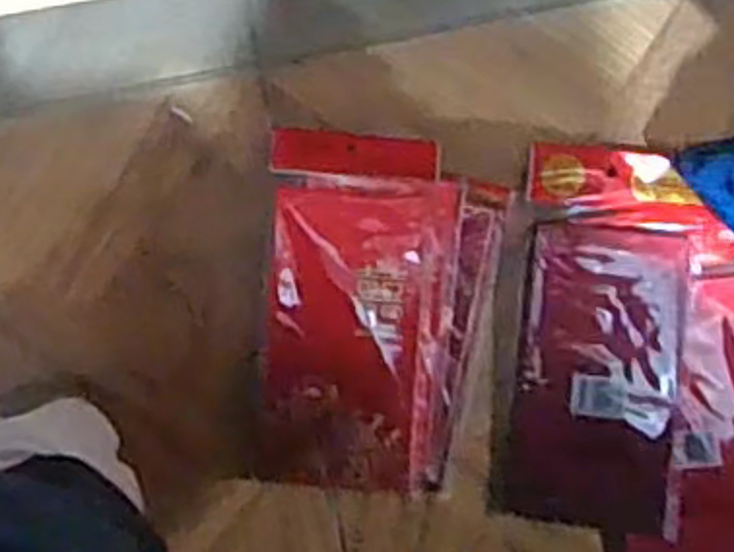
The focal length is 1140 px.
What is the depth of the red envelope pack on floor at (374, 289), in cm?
65.8
